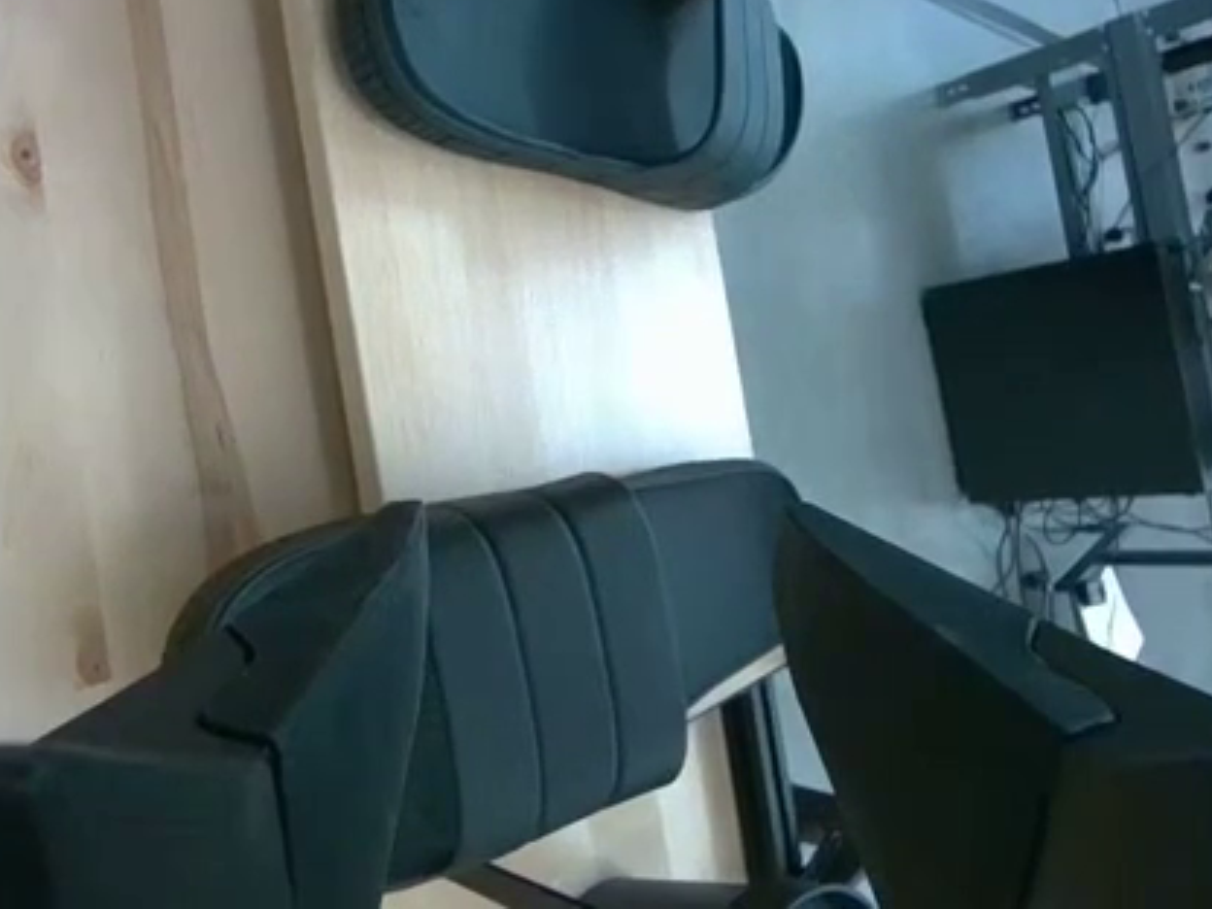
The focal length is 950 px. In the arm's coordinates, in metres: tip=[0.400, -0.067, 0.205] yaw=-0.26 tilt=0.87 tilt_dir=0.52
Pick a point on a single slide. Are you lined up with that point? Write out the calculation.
Single slide: at (598, 633)
Where the gripper would land if lowered vertically: (83, 558)
Gap right in the image ≈ 0.106 m
Gap up in the image ≈ -0.020 m
Image right, in the arm's axes = (cos(yaw), sin(yaw)) = (cos(-0.26), sin(-0.26)) = (0.966, -0.257)
Image up, in the arm's axes = (-sin(yaw), cos(yaw)) = (0.257, 0.966)
Move = gap right · image right + gap up · image up = 0.106 · (0.966, -0.257) + (-0.020) · (0.257, 0.966) = (0.097, -0.047) m
New position = tip + move = (0.400, -0.067) + (0.097, -0.047) = (0.497, -0.114) m
Distance to move = √(0.097² + (-0.047)²) = 0.108 m
Lined up (within 0.02 m)? 0.108 ≥ 0.02, so no
